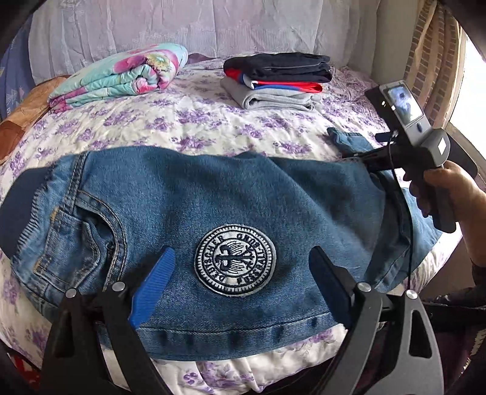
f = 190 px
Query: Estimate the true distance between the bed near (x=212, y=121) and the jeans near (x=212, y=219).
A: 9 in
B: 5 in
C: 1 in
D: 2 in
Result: A
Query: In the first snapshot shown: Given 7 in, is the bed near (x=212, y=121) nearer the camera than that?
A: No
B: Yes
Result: A
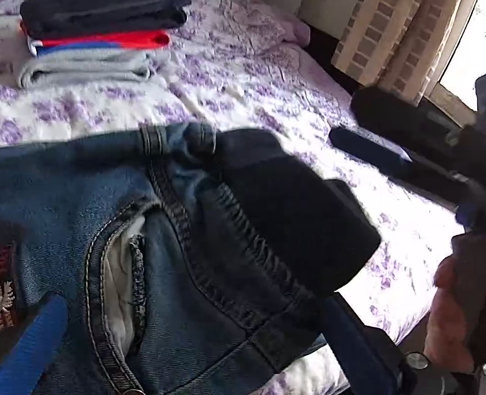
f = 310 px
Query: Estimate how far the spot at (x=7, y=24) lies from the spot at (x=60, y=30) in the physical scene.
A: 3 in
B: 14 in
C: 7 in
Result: B
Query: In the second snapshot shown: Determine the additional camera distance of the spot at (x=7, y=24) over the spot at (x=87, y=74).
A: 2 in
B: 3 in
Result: B
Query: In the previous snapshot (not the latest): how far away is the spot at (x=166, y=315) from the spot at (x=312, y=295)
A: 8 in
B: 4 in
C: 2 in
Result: B
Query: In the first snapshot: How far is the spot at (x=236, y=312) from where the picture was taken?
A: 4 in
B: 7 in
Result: A
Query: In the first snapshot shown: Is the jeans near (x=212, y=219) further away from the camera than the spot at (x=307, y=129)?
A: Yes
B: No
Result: B
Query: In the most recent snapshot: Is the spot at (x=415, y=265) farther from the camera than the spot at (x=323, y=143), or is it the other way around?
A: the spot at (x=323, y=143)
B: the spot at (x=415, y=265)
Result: A
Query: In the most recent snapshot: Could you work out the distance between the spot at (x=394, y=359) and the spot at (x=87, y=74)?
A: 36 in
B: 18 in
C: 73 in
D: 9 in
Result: B
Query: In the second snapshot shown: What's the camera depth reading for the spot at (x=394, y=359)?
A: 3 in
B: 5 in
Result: A
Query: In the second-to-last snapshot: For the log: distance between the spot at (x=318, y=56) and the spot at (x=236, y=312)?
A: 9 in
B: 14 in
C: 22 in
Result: C
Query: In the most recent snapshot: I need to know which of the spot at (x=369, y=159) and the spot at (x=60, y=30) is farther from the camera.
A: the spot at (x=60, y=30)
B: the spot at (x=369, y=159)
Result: A
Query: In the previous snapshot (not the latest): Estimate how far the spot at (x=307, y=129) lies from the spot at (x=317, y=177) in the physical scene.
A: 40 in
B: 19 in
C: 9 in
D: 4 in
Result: C
